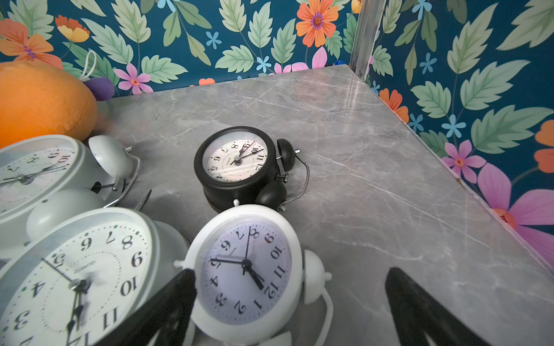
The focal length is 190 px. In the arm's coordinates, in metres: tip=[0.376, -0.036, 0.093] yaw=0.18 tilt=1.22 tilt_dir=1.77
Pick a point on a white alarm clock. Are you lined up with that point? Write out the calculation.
White alarm clock: at (110, 250)
Where the gripper would land if lowered vertically: (288, 295)
Error right in the image ≈ -0.121 m
Error up in the image ≈ 0.023 m
Image right, in the arm's axes = (cos(yaw), sin(yaw)) = (cos(0.18), sin(0.18)) = (0.984, 0.179)
Image up, in the arm's axes = (-sin(yaw), cos(yaw)) = (-0.179, 0.984)
Move = error right · image right + error up · image up = -0.121 · (0.984, 0.179) + 0.023 · (-0.179, 0.984) = (-0.123, 0.001) m
Goal = tip + move = (0.376, -0.036) + (-0.123, 0.001) = (0.253, -0.035) m
Length of the move = √((-0.123)² + 0.001²) = 0.123 m
Lined up (within 0.02 m)? 0.123 ≥ 0.02, so no
